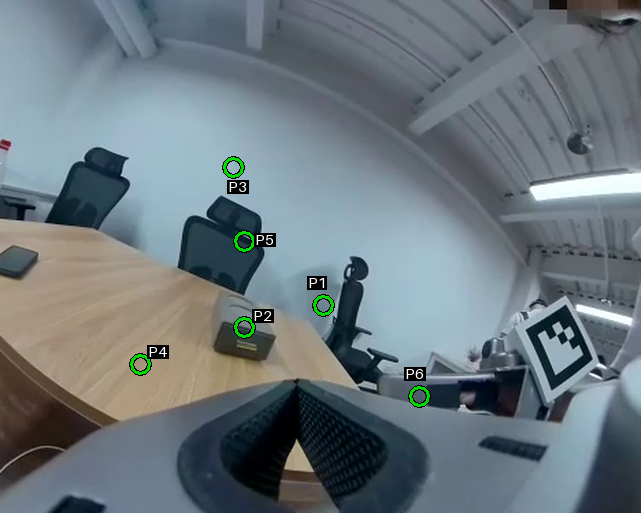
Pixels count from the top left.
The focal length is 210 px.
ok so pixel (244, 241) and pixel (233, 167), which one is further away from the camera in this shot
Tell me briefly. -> The more distant is pixel (233, 167).
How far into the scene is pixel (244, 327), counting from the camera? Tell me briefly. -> It's roughly 14.5 inches from the lens.
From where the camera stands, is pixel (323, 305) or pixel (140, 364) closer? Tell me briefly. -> Going with pixel (140, 364).
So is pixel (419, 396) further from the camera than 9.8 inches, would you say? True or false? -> False
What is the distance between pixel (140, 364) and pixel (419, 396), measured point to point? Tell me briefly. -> It's about 13.4 inches.
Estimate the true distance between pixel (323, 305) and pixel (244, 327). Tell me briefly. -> 59.9 inches
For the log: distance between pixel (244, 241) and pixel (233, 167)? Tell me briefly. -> About 30.3 inches apart.
